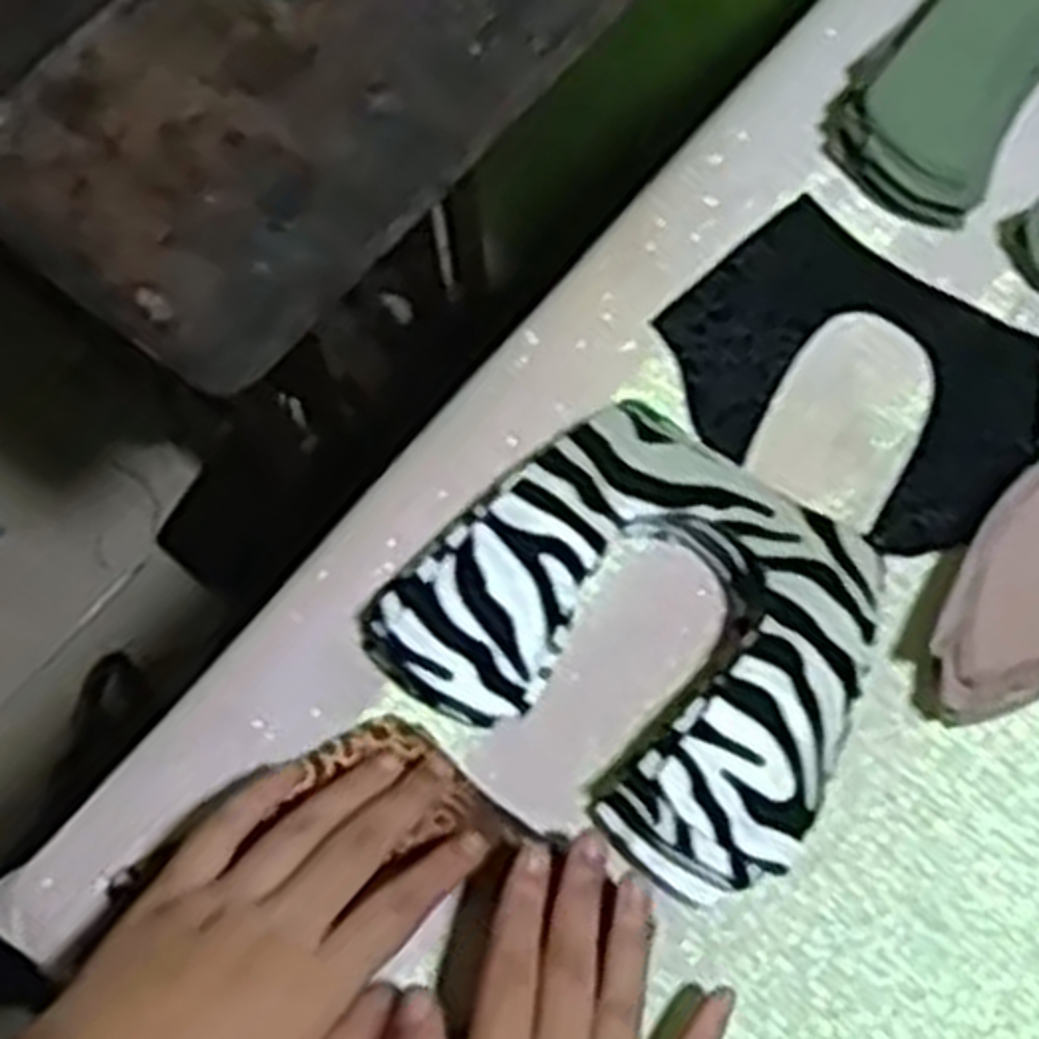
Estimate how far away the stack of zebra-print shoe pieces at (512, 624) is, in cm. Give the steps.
Edge pixels: (403, 564), (796, 861)
True size ≈ 17.9 cm
Apparent size = √((796 - 403)² + (861 - 564)²) = 493 px
Focal length ≈ 1540 px
Depth = focal length · true size / apparent size = 1540 · 17.9 / 493 = 55.9 cm
